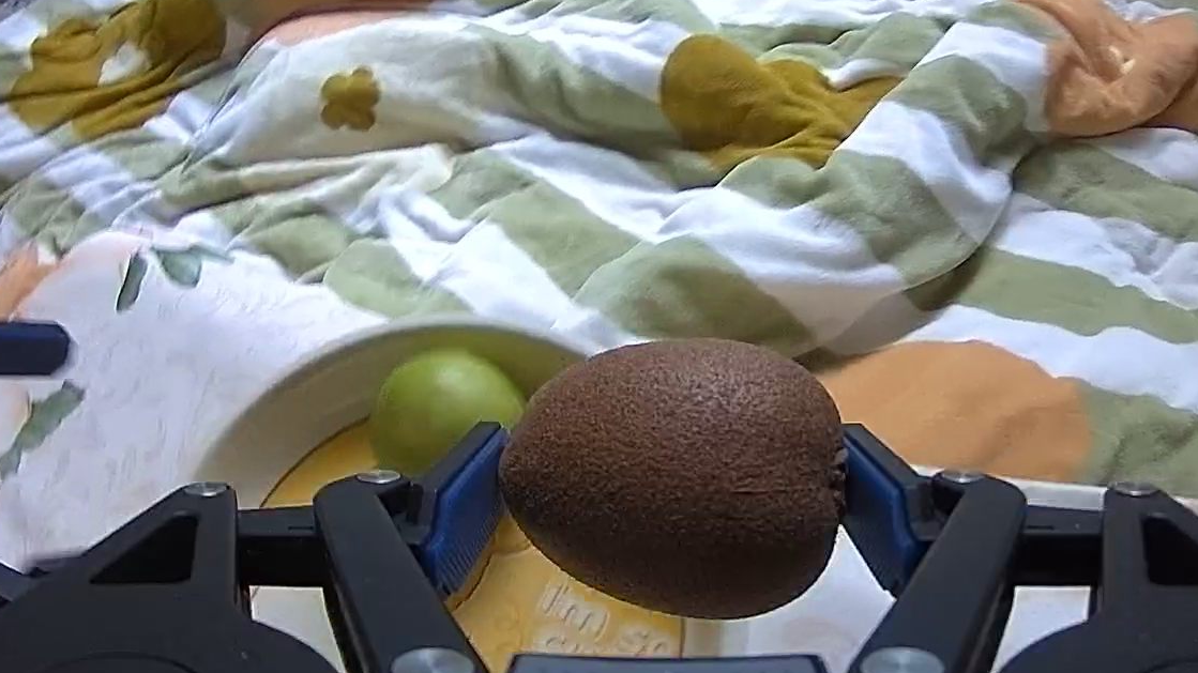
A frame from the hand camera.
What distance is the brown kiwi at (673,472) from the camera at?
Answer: 110 mm
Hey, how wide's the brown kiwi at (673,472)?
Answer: 53 mm
